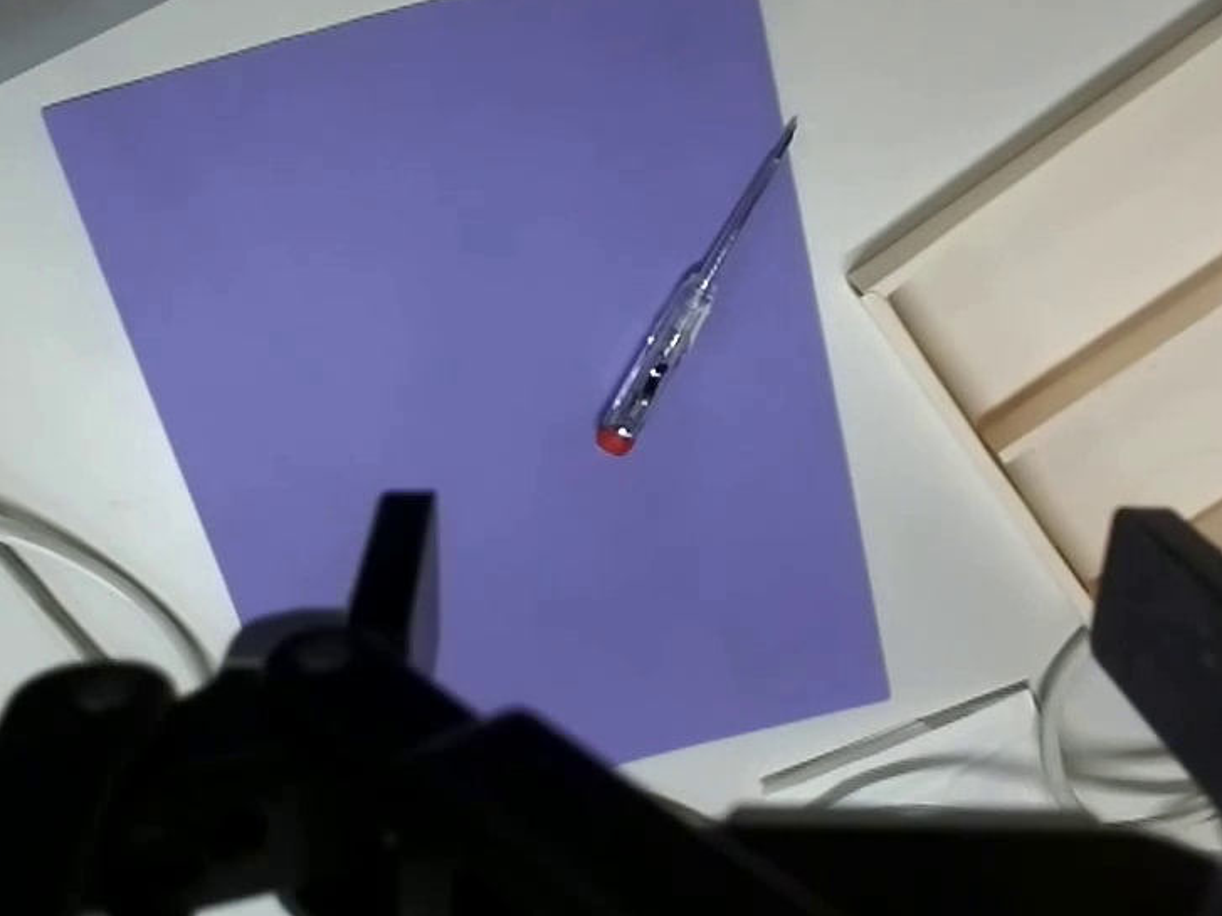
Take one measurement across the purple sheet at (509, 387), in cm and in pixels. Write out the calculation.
Real size ~ 25.8 cm
Opposite edges: (182, 470), (816, 310)
Size in the image = sqrt((816 - 182)**2 + (470 - 310)**2) = 654 px
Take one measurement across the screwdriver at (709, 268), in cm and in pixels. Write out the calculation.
Real size ~ 14.3 cm
Opposite edges: (605, 451), (795, 119)
Size in the image = sqrt((795 - 605)**2 + (451 - 119)**2) = 383 px
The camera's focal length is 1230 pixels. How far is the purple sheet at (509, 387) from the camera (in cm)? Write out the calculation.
Distance = focal length * real size / size in the image = 1230 * 25.8 / 654 = 48.5 cm
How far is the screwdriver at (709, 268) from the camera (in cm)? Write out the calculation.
Distance = focal length * real size / size in the image = 1230 * 14.3 / 383 = 45.9 cm
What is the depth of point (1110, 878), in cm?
9.1
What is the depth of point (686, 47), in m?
0.442
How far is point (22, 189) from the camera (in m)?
0.456
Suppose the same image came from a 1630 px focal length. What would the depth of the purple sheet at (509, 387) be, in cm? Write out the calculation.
Distance = focal length * real size / size in the image = 1630 * 25.8 / 654 = 64.3 cm
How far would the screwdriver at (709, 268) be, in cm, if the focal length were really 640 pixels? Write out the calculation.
Distance = focal length * real size / size in the image = 640 * 14.3 / 383 = 23.9 cm
